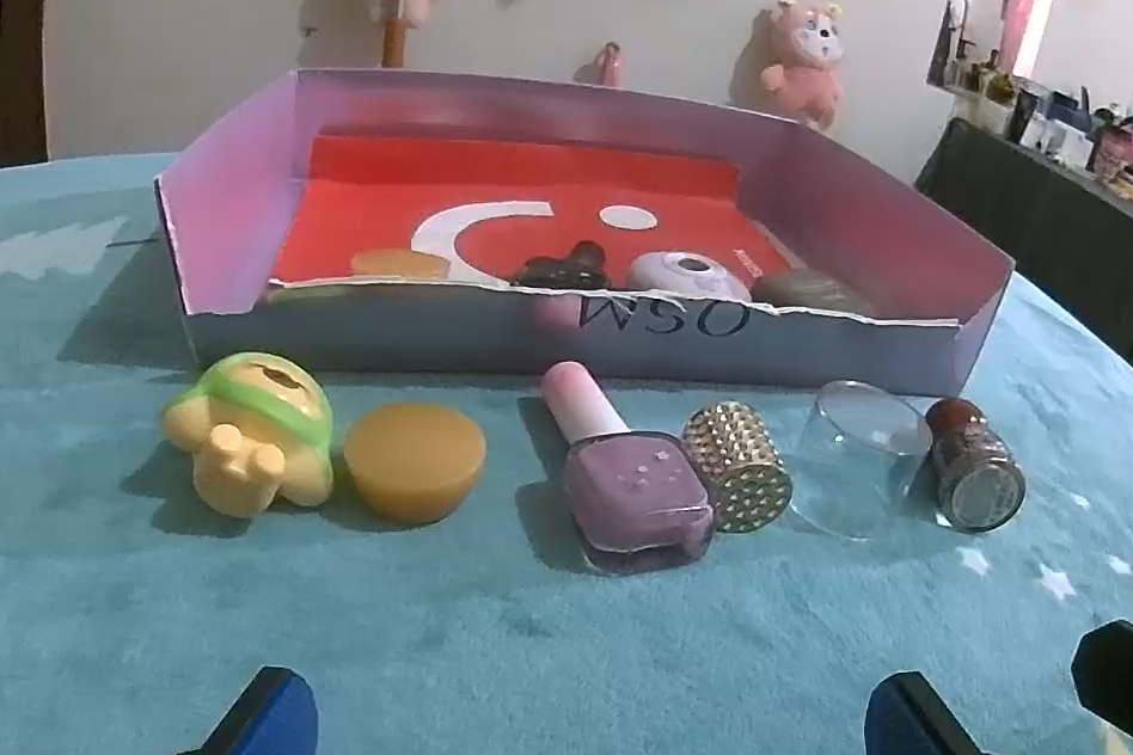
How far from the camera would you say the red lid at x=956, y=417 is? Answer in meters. 0.240 meters
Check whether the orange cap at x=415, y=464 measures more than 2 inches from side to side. no
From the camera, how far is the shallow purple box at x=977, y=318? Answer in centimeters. 26.8 centimeters
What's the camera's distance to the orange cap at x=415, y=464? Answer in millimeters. 184 millimeters
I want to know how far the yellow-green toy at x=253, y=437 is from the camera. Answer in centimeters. 16.6 centimeters
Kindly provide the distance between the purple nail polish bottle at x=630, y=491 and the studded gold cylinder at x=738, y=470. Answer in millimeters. 32 millimeters
